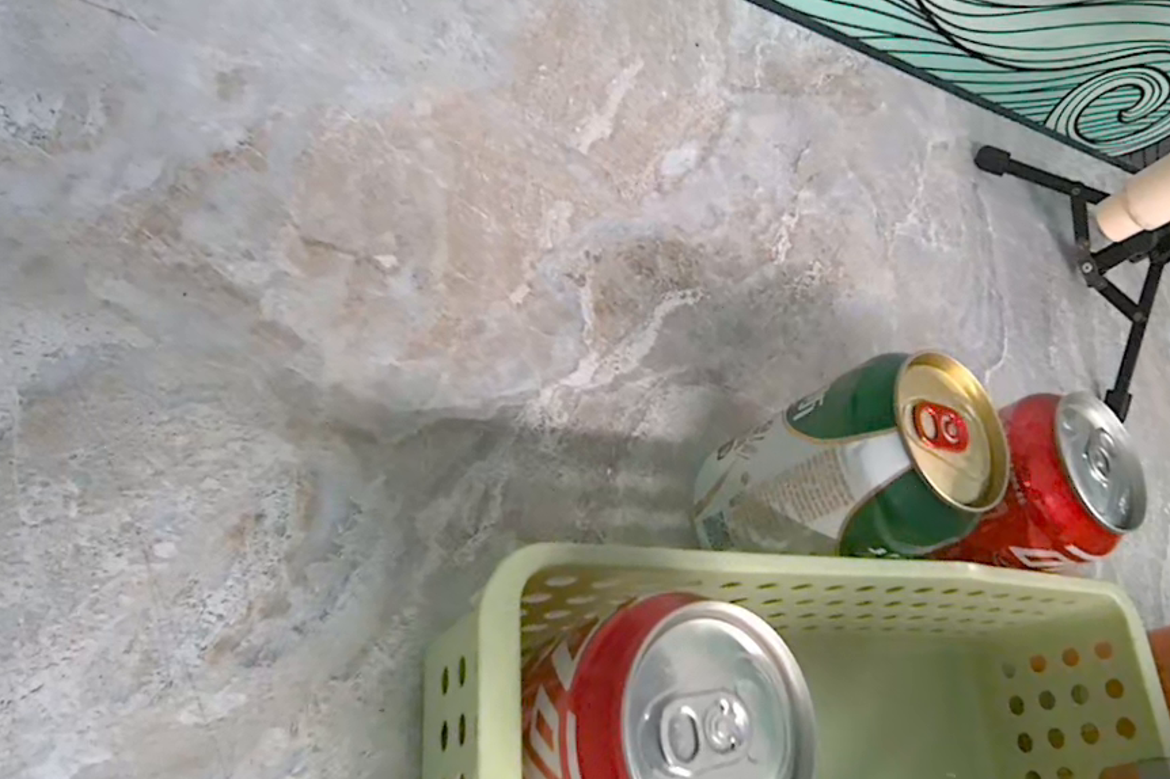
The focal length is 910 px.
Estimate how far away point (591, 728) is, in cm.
20.2
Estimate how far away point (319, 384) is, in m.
0.31
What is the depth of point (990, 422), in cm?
32.2
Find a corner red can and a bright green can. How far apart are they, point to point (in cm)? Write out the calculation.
Corner red can: pixel (671, 737), depth ≈ 20.3 cm
Bright green can: pixel (870, 471), depth ≈ 30.0 cm
Offset across the image ≈ 7.8 cm
Depth offset = 30.0 - 20.3 = 9.7 cm
Straight-line distance = sqrt(offset across the image^2 + depth offset^2) = sqrt(7.8^2 + 9.7^2) = 12.4 cm
